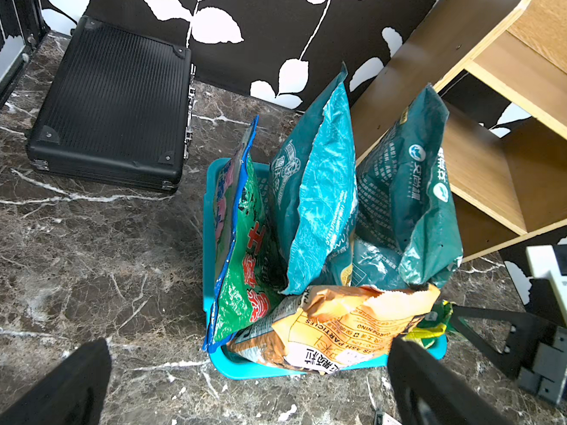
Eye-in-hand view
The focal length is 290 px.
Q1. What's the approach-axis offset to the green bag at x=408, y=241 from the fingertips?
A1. 14.7 cm along the approach axis.

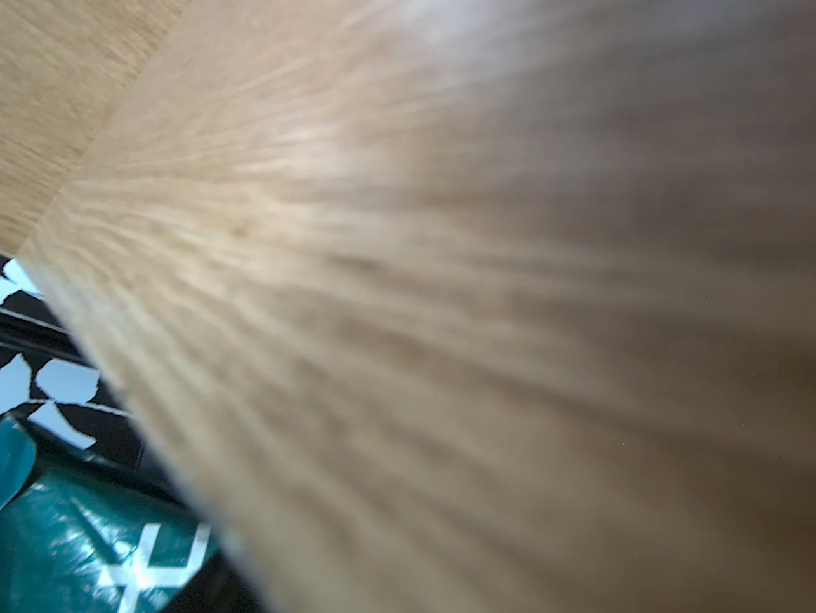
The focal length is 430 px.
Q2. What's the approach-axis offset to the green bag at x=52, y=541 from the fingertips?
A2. 2.3 cm along the approach axis.

